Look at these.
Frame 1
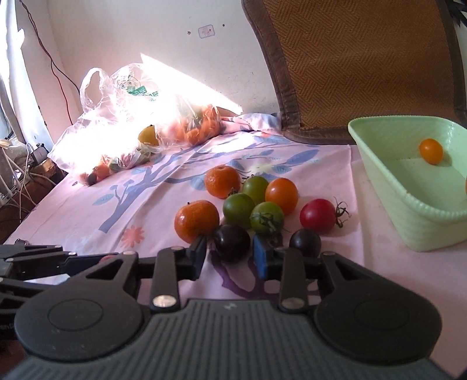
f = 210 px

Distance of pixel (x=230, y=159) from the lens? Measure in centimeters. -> 30.0cm
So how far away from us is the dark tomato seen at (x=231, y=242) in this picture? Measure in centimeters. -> 14.6cm
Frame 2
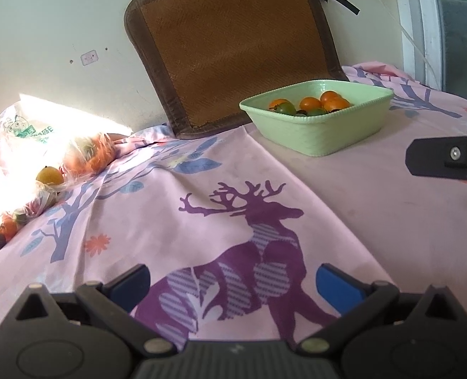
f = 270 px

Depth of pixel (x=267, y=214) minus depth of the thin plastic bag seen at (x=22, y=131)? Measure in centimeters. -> -14.6cm
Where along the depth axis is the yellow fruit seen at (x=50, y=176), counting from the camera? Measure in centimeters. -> 39.5cm
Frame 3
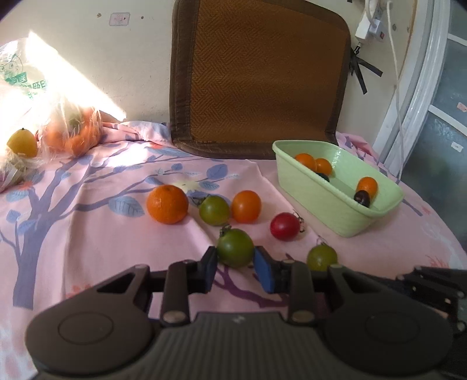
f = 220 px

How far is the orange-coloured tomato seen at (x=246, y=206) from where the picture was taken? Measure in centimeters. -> 19.8cm
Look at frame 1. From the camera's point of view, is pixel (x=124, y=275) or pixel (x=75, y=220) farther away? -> pixel (x=75, y=220)
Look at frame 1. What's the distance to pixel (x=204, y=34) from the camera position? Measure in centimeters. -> 34.6cm
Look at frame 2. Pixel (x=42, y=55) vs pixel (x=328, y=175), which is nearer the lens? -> pixel (x=328, y=175)
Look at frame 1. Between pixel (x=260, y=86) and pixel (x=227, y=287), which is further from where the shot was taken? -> pixel (x=260, y=86)
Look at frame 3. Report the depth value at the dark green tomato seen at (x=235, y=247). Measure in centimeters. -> 14.4cm
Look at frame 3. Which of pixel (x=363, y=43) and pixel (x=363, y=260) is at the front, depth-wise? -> pixel (x=363, y=260)
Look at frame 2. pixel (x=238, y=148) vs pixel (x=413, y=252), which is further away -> pixel (x=238, y=148)
